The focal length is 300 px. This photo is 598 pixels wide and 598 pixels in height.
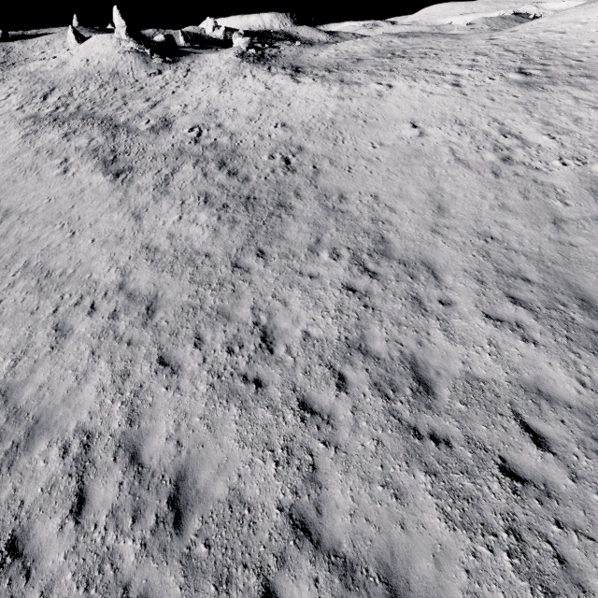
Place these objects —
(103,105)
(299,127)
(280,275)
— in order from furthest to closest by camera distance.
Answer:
(103,105) → (299,127) → (280,275)

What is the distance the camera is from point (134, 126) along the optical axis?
21.5 m

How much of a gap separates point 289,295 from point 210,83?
29136 mm

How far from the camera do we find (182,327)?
29.2 ft

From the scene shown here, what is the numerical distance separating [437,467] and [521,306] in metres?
5.54

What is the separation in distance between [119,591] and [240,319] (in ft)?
19.6

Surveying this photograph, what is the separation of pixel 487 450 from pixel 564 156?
15605 millimetres

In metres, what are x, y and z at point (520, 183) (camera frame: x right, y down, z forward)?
(9.80, -5.10, 13.21)

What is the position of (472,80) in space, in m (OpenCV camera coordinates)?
(12.54, -15.79, 21.64)

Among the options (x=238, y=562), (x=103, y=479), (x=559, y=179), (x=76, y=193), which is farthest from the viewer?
(x=76, y=193)

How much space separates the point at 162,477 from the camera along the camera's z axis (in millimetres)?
6047

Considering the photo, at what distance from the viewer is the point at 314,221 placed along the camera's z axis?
12.2 meters

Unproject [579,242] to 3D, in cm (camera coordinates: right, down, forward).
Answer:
(981, -197, 1045)

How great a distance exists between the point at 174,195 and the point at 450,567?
15814 millimetres

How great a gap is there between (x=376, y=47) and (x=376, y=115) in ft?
75.8

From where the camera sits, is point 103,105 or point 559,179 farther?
point 103,105

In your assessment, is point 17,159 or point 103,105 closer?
point 17,159

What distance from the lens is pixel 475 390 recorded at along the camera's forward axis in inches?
274

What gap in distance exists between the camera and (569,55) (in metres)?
21.9

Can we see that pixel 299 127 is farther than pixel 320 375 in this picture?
Yes

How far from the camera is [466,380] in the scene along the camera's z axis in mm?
7137

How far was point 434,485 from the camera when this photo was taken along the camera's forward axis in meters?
5.62

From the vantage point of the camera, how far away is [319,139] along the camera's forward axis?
17.6 m
